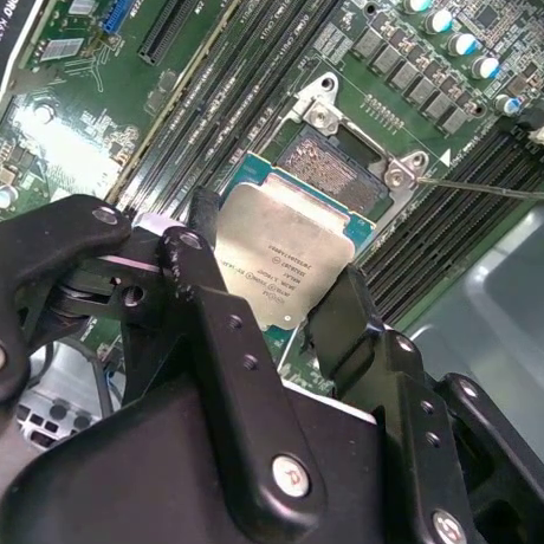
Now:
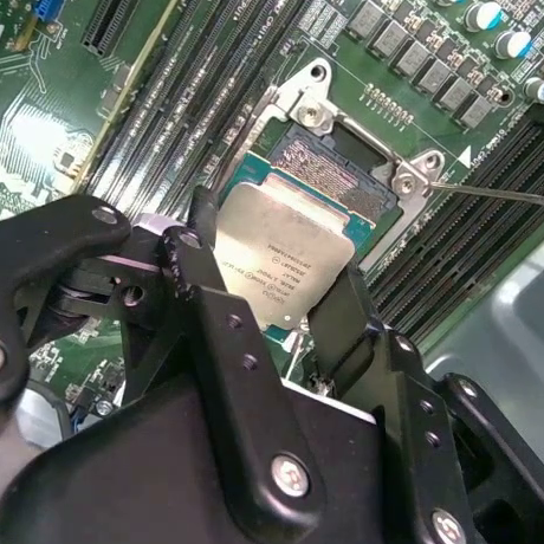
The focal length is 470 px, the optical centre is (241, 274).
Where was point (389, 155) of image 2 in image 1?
[383, 154]
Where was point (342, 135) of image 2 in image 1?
[345, 136]
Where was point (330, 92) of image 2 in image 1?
[336, 100]
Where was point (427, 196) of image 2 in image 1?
[413, 189]
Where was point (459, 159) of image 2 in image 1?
[440, 159]
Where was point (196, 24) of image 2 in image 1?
[231, 41]
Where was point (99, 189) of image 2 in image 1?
[140, 175]
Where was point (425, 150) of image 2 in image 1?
[412, 151]
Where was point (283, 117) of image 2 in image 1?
[297, 119]
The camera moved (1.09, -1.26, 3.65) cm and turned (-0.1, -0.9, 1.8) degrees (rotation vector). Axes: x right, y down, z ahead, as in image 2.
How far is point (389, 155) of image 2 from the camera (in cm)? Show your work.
In image 1: (383, 154)
Lens distortion: small
Without the rotation = (383, 154) rotated by (0.1, 0.9, -1.8) degrees = (387, 148)
Parallax in y = 148 − 155 = -7 px, too small to triangulate
Depth ≈ 17.5 cm
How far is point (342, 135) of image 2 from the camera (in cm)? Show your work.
In image 1: (345, 136)
Lens distortion: small
Without the rotation = (345, 136) rotated by (0.1, 0.9, -1.8) degrees = (348, 131)
Parallax in x = 348 − 342 = 6 px, too small to triangulate
Depth ≈ 17.5 cm
